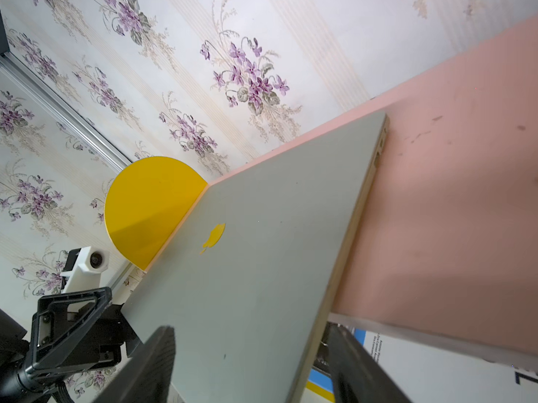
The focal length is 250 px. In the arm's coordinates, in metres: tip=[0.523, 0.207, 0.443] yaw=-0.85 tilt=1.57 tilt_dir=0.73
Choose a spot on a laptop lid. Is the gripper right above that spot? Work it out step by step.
Laptop lid: at (265, 265)
Spot straight below the gripper: (286, 369)
Gap right in the image ≈ -0.006 m
Gap up in the image ≈ 0.063 m
Image right, in the arm's axes = (cos(yaw), sin(yaw)) = (cos(-0.85), sin(-0.85)) = (0.660, -0.751)
Image up, in the arm's axes = (-sin(yaw), cos(yaw)) = (0.751, 0.660)
Move = gap right × image right + gap up × image up = -0.006 × (0.660, -0.751) + 0.063 × (0.751, 0.660) = (0.043, 0.046) m
Target = tip + move = (0.523, 0.207) + (0.043, 0.046) = (0.566, 0.253) m
Length of the move = √(0.043² + 0.046²) = 0.063 m
Lined up (within 0.02 m)? 0.063 ≥ 0.02, so no
